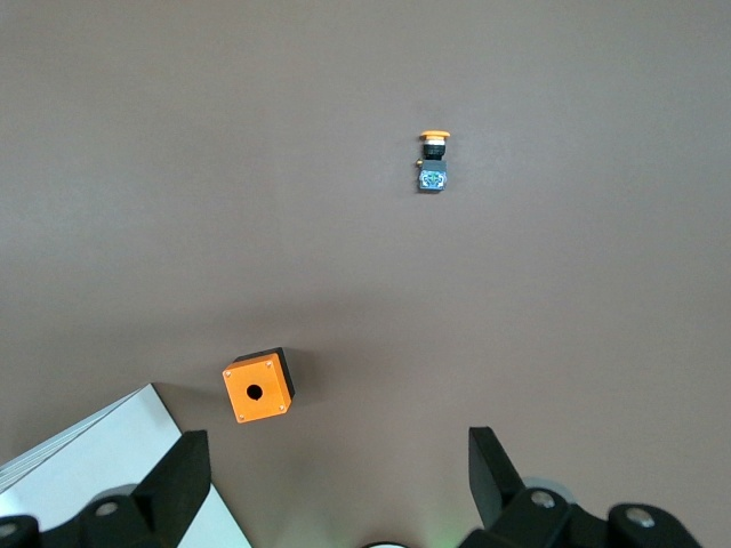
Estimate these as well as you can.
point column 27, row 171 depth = 63.2 cm
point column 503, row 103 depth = 60.0 cm
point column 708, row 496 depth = 66.6 cm
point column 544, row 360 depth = 64.6 cm
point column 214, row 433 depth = 67.6 cm
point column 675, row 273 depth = 62.3 cm
